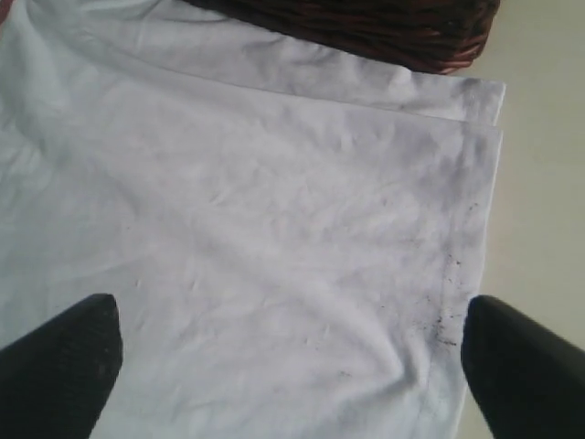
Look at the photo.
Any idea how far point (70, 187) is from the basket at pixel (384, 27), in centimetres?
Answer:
That's roughly 23.6 cm.
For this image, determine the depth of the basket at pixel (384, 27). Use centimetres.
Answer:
It's about 30.8 cm away.
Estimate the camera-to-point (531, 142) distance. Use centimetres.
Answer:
29.8 cm, roughly.
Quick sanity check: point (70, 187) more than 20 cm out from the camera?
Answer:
yes
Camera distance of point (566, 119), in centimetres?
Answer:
30.4 cm, roughly.
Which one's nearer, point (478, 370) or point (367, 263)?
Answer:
Point (478, 370), it seems.
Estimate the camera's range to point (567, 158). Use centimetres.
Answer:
Maybe 29.1 cm.
